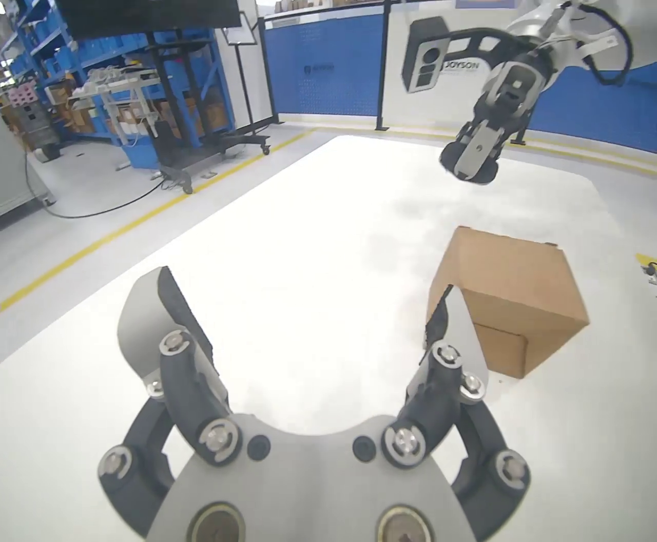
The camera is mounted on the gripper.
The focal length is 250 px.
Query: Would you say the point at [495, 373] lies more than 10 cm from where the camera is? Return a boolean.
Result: True
